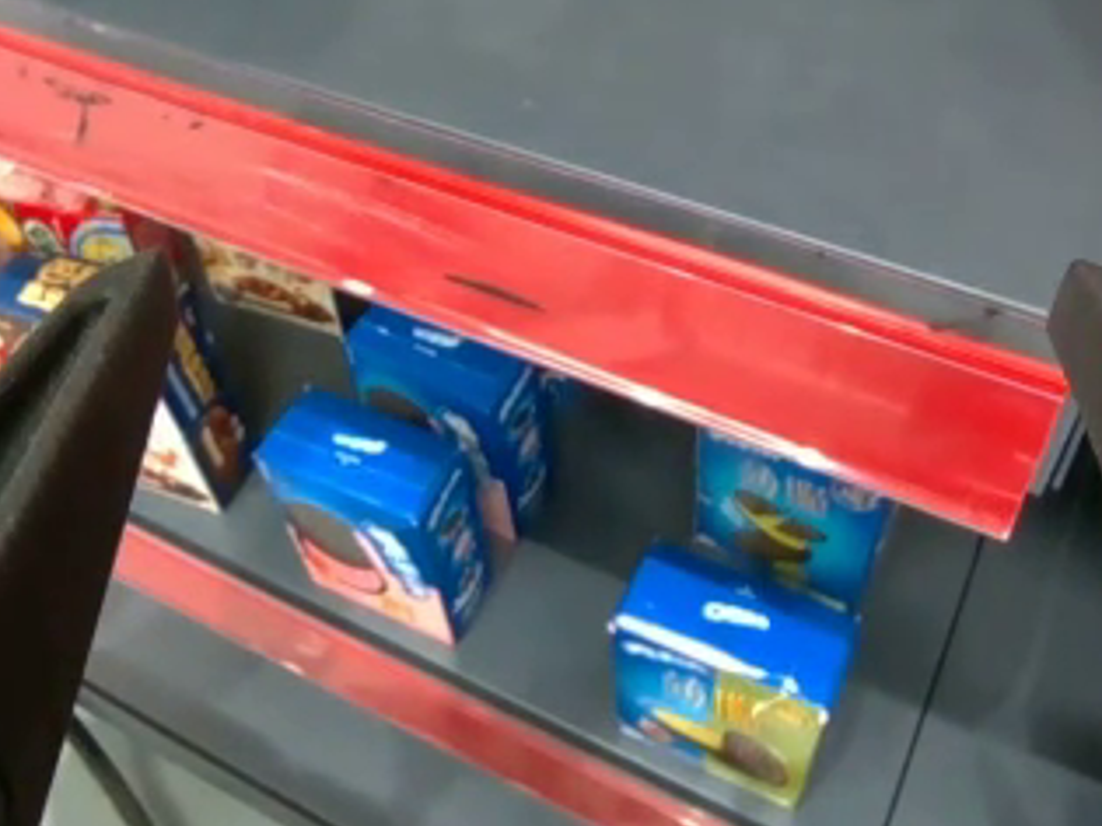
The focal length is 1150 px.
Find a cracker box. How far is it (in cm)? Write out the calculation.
Location: (736, 649)
Endpoints: (613, 623), (829, 714)
Apparent size = sqrt((829 - 613)^2 + (714 - 623)^2) = 234 px
True size: about 10.0 cm
Depth = focal length * true size / apparent size = 1150 * 10.0 / 234 = 49.1 cm
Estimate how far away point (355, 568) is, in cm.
62.5
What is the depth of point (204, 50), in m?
0.307
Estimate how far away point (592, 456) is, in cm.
71.0
